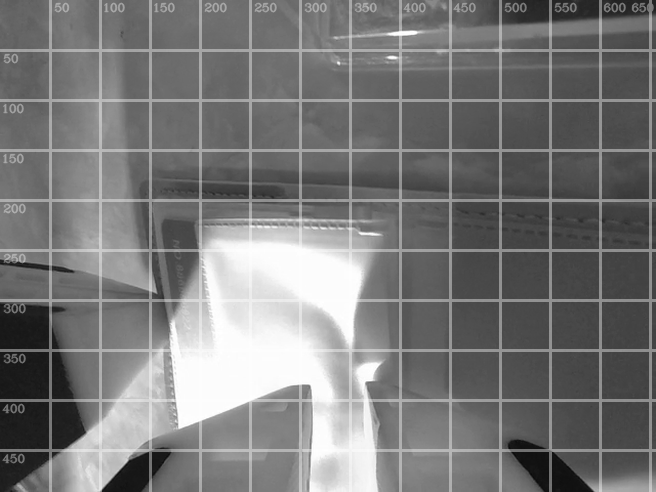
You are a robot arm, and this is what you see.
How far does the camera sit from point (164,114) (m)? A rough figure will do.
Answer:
0.12 m
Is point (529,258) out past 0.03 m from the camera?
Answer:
Yes
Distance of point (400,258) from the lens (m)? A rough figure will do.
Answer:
0.09 m
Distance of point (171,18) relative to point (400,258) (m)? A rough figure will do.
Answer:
0.09 m
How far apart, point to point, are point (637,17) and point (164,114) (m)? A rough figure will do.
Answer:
0.11 m
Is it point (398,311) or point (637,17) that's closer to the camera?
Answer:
Point (637,17)
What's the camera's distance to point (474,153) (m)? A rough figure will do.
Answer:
0.08 m
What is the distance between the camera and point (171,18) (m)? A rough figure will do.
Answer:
0.11 m
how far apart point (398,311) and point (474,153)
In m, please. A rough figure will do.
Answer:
0.04 m
